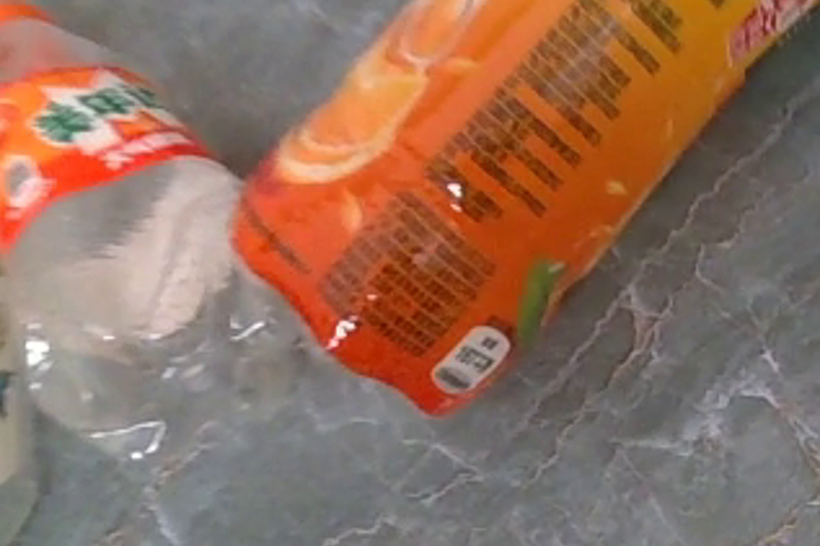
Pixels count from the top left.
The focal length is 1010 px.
**Question:** Sweeping the small orange-labelled bottle located at x=81, y=182 closer to the big orange-labelled bottle located at x=570, y=55: fingers go on which side of the small orange-labelled bottle located at x=81, y=182, left or right, in the camera view?
**Answer:** left

**Question:** To list the big orange-labelled bottle located at x=570, y=55 ahead of the small orange-labelled bottle located at x=81, y=182 when naming things across the image from one edge to the other, which edge, left or right, do you begin at?
**Answer:** right

**Question:** If this photo were rotated 180 degrees, which would then sit nearer the bottom edge, the big orange-labelled bottle located at x=570, y=55 or the small orange-labelled bottle located at x=81, y=182?
**Answer:** the big orange-labelled bottle

